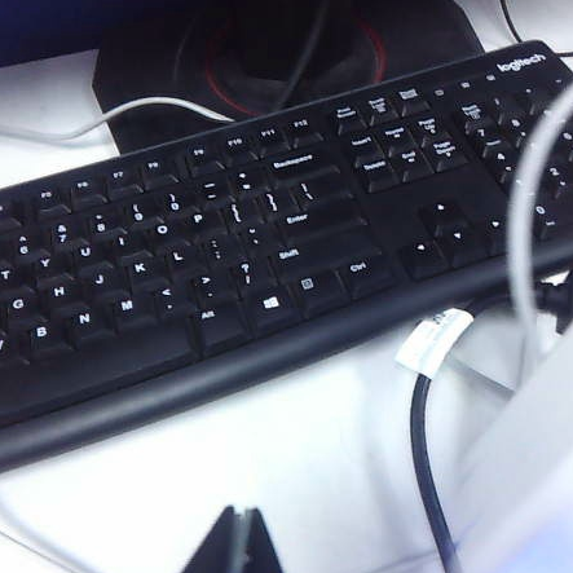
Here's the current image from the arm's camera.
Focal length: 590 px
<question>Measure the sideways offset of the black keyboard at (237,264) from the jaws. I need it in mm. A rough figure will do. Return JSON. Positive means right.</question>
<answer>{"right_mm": -22}</answer>
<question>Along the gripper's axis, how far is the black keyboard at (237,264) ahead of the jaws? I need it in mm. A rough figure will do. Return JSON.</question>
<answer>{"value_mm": 179}</answer>
